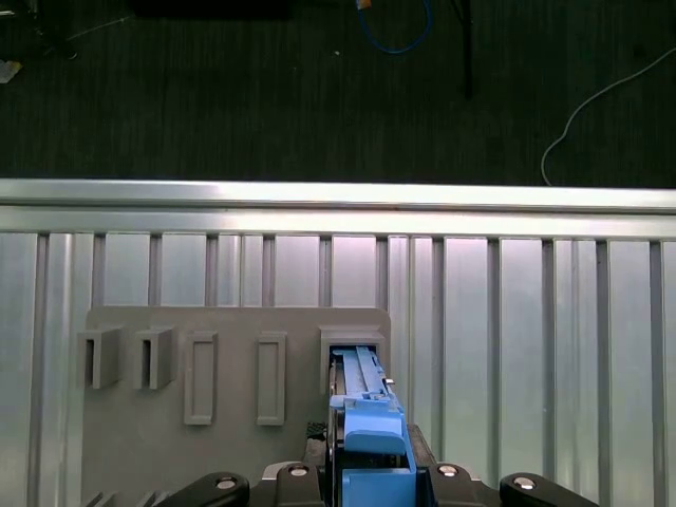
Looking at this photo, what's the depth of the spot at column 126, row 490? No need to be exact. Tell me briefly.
Somewhere near 28 cm.
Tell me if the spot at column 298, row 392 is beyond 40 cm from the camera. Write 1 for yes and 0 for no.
0
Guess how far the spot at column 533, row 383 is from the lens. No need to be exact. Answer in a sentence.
It's about 29 cm away.
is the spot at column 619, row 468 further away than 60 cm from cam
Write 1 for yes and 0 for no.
0
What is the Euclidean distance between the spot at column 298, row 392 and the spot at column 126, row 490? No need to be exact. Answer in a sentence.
They're about 13 cm apart.
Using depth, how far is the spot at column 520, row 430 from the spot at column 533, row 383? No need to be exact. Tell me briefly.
About 3 cm, straight-line.
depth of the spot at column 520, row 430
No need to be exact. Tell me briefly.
Roughly 29 cm from the viewpoint.
